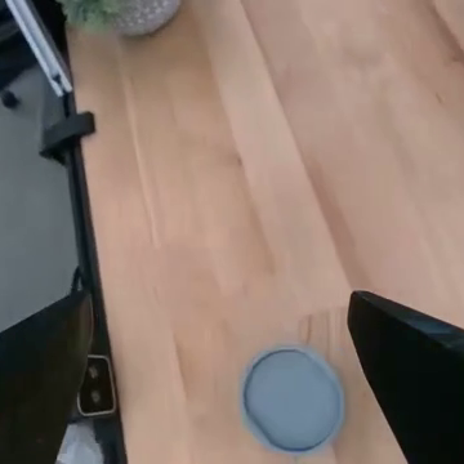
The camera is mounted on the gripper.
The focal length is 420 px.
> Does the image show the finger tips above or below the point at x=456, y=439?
above
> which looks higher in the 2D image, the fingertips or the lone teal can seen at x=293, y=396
the fingertips
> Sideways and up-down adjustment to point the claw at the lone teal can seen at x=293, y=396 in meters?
0.055m to the right, then 0.131m down
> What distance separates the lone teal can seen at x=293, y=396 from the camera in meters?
about 0.260m
